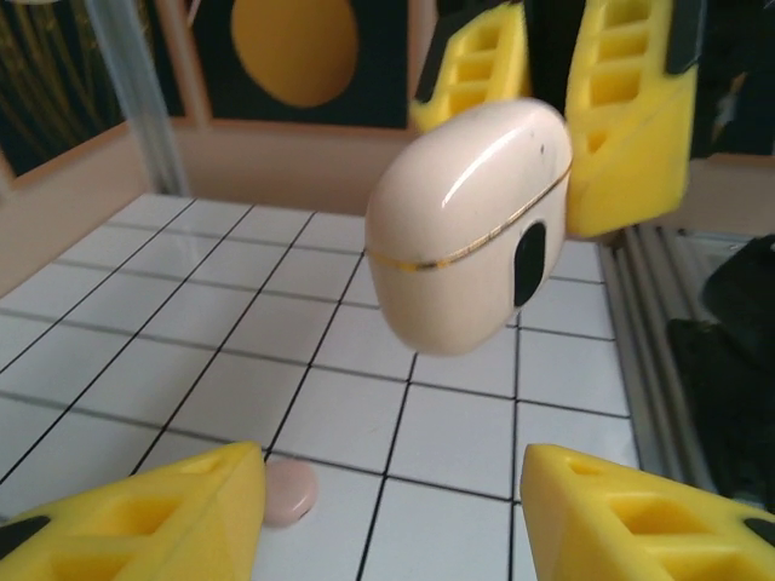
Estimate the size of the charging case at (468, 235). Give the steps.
Physical size ≈ 4.6 cm
Opposite edges: (468, 110), (468, 351)
Apparent size = 351 − 110 = 241 px
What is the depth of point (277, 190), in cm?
78.4
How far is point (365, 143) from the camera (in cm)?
70.5
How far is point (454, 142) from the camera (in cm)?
8.3
